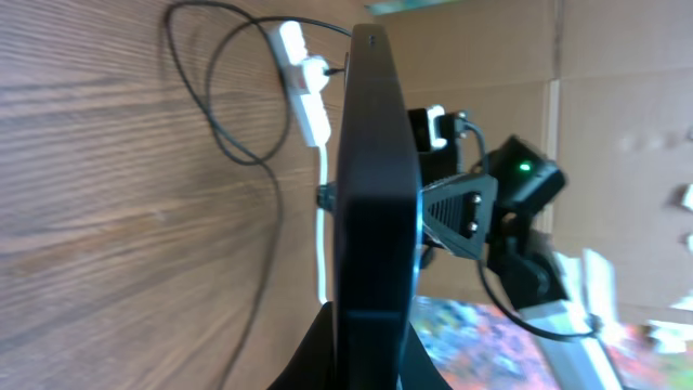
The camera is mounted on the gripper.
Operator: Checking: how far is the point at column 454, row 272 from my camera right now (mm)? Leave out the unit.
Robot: 1033
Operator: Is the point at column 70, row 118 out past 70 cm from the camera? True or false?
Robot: False.
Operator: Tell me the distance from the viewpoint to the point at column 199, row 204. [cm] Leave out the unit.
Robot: 41.1
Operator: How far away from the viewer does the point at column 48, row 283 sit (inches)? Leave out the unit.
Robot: 10.7
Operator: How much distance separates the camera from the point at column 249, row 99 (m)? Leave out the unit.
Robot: 0.488
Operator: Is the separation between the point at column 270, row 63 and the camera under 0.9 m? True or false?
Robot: True.
